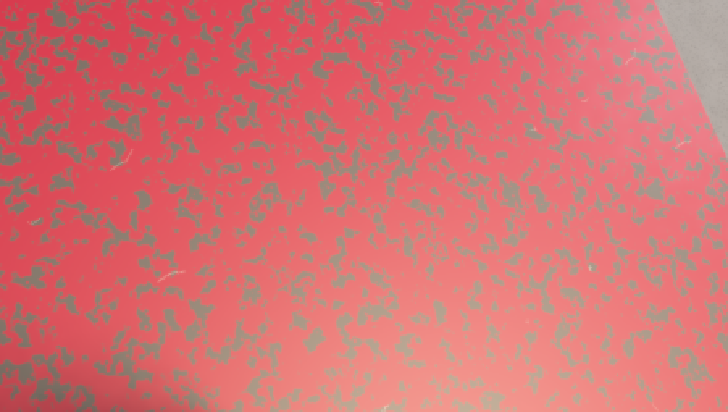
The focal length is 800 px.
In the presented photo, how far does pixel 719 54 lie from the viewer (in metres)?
1.361

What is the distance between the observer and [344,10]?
14.22 inches

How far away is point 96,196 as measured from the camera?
306 mm

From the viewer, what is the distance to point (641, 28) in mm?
409

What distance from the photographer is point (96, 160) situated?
310mm

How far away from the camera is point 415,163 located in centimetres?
35.0
